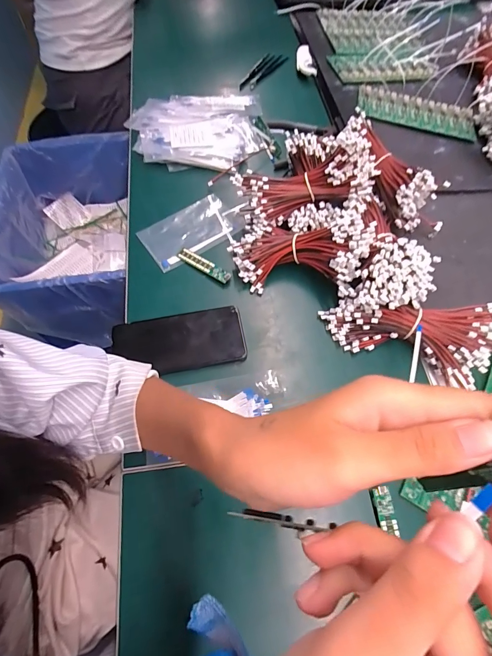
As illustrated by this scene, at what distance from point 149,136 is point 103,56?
0.394m

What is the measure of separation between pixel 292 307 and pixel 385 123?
362mm

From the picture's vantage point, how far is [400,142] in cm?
53.2

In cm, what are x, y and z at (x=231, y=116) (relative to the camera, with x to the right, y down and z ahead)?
(-2.4, -34.4, 55.1)

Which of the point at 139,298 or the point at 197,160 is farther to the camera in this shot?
the point at 197,160

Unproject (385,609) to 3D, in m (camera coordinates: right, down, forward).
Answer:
(0.040, 0.080, 0.097)

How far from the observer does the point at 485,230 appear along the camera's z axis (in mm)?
485

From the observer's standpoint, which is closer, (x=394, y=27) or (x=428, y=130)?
(x=428, y=130)

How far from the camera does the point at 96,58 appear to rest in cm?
73.4

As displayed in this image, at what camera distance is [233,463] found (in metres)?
0.144

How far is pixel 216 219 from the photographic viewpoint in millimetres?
484

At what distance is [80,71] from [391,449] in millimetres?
948

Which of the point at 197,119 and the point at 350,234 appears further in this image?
the point at 197,119

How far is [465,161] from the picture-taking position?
20.89 inches

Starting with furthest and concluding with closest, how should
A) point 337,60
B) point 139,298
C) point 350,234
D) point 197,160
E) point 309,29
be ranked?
point 309,29, point 337,60, point 197,160, point 139,298, point 350,234

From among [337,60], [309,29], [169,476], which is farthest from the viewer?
[309,29]

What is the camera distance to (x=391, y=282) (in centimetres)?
37.4

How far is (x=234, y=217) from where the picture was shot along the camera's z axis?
1.633ft

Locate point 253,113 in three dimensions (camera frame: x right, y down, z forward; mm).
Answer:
(13, -360, 569)

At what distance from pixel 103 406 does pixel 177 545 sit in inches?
6.03

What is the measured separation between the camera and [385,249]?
38.3 cm

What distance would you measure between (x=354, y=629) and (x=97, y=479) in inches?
18.38

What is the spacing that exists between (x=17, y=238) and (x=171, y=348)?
0.547m
